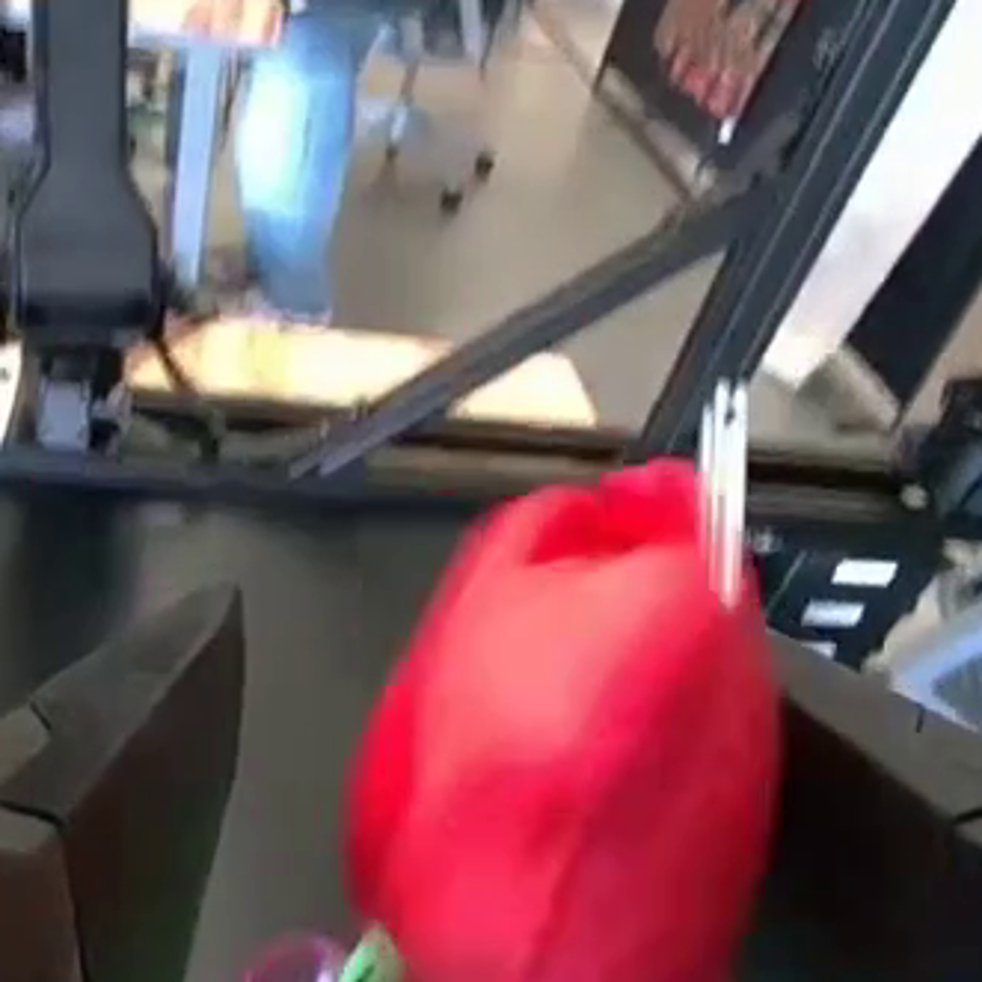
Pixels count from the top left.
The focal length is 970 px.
how much do we shift the wrist sideways to center the fingers on the red tulip at (571, 728)
Use a full sentence. -> Seen from the wrist camera, the red tulip at (571, 728) is offset from the fingertips by 4 millimetres to the right.
Tell me how far into the scene the red tulip at (571, 728) sits, measured from the camera. Use a full sentence. -> Along the camera's viewing axis, the red tulip at (571, 728) is 65 millimetres out.
